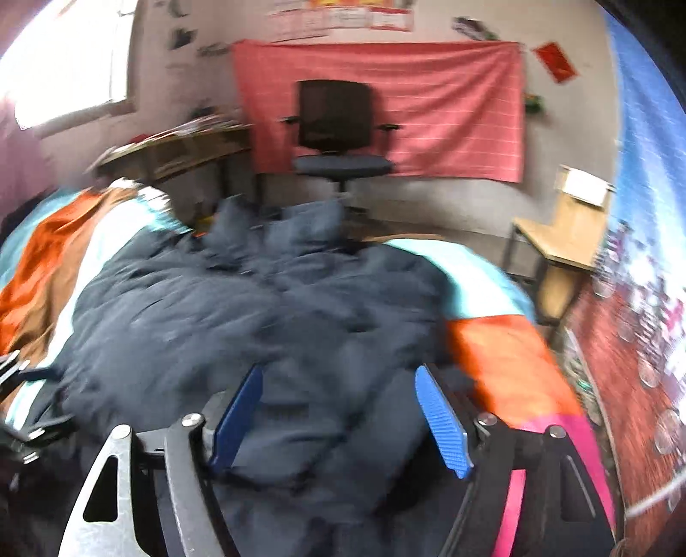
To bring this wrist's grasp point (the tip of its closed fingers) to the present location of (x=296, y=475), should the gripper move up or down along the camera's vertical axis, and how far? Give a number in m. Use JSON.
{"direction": "down", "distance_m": 0.068}

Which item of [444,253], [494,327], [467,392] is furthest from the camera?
[444,253]

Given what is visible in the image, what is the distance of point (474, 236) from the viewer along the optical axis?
161.5cm

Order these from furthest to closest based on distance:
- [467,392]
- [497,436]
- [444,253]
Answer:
[444,253]
[467,392]
[497,436]

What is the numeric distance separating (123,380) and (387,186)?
1.71 m

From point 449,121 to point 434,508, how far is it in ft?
5.77

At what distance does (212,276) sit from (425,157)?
5.187ft

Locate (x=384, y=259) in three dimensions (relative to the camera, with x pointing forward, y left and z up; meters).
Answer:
(0.358, -0.061, 0.051)

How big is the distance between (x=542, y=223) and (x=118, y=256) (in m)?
2.22

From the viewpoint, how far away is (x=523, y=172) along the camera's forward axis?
1.32 m

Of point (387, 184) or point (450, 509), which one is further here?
point (387, 184)

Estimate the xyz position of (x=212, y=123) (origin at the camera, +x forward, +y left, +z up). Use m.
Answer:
(1.081, 0.689, 0.935)

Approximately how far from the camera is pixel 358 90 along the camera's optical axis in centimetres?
116.5

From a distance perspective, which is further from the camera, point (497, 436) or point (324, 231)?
point (324, 231)

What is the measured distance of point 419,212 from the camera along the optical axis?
1653 millimetres

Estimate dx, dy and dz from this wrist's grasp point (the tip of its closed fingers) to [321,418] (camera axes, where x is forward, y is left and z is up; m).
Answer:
(0.029, 0.013, -0.043)

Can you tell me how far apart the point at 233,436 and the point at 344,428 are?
102 mm

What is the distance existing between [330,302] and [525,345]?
25.3cm

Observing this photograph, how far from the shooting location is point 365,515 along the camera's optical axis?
123 millimetres

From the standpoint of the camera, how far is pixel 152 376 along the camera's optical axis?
0.14m

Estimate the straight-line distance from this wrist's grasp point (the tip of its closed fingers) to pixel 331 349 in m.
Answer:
0.08

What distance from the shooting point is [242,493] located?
12.4 cm

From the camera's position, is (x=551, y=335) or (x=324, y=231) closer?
(x=324, y=231)

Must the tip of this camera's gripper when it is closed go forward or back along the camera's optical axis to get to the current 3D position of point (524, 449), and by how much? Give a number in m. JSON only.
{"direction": "back", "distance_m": 0.073}

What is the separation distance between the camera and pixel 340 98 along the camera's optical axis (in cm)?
116.7

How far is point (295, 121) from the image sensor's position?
40.18 inches

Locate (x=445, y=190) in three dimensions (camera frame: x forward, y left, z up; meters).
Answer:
(1.532, -0.689, 0.693)
